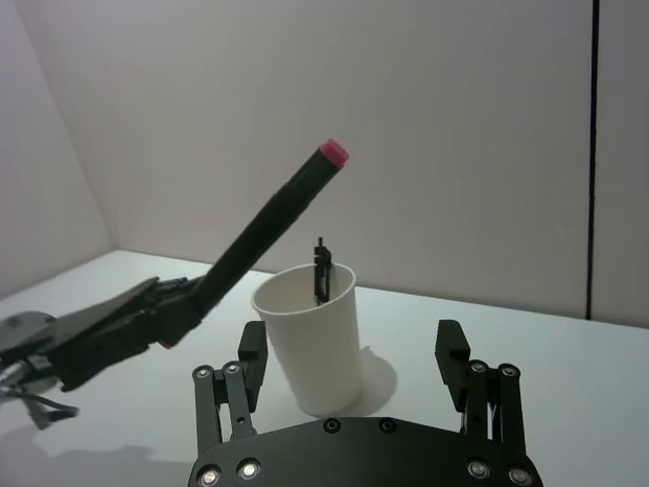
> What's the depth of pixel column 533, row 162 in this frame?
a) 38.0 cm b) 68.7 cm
a)
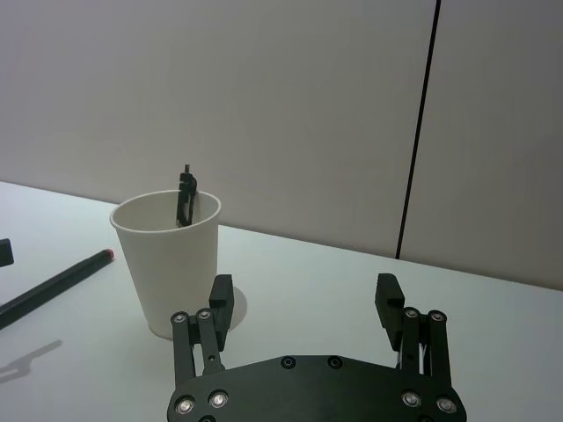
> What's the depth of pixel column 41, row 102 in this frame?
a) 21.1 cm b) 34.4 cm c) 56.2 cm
c)
